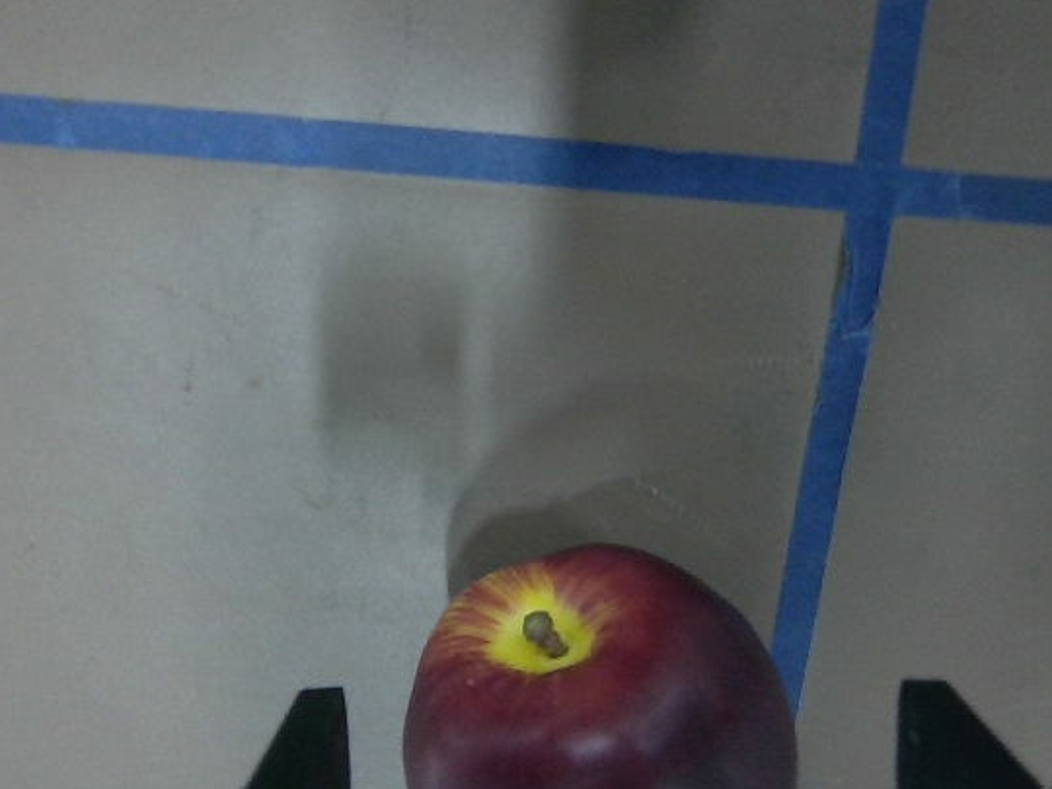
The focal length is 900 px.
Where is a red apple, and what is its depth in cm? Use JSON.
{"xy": [601, 702], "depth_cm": 16.6}
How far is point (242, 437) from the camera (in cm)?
20.5
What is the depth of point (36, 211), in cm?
18.8
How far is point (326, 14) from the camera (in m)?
0.178
